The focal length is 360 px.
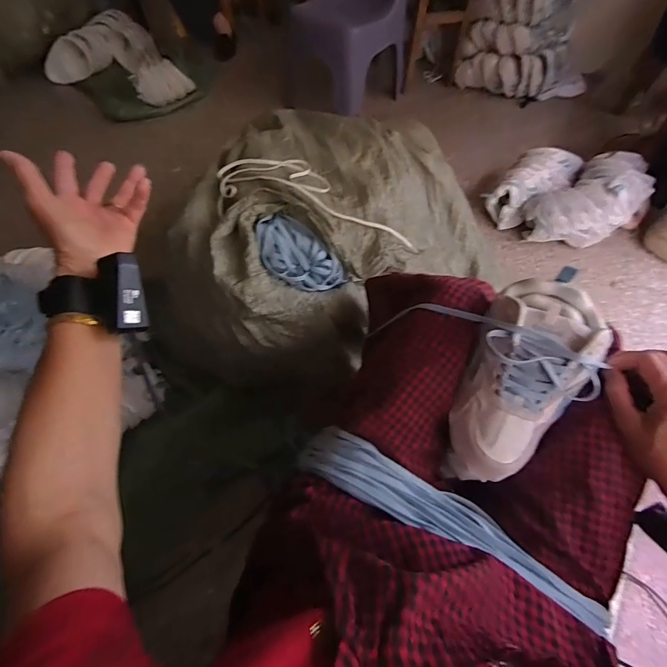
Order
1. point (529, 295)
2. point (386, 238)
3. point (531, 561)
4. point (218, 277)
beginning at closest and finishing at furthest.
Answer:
point (531, 561), point (529, 295), point (218, 277), point (386, 238)

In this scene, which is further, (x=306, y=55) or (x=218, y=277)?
(x=306, y=55)

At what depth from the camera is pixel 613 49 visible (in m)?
1.555

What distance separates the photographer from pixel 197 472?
0.824 meters

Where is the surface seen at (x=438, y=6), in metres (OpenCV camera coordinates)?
(0.447, -1.384, 1.519)

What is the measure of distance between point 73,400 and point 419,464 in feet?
1.144

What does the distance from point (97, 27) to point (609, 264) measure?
2.252 m

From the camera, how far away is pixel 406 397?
0.417 m

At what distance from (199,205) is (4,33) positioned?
5.415 feet

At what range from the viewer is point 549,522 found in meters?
0.367

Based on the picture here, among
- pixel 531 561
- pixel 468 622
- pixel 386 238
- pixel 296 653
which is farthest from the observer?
pixel 386 238

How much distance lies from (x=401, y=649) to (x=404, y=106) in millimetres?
1805

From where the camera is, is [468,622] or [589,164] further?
[589,164]

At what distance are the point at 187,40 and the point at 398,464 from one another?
2.112m

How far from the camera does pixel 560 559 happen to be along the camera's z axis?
35.5 centimetres

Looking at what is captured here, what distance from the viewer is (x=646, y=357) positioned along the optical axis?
0.358 metres

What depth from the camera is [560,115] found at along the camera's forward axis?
4.865 ft

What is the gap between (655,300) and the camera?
974 mm

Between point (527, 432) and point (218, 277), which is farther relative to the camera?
point (218, 277)

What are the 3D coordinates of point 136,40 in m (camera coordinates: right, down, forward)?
(-0.855, -1.270, 1.557)

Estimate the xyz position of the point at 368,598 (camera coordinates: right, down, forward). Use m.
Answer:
(0.024, 0.181, 0.246)

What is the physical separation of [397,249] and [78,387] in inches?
24.09

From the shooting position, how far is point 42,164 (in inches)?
65.67
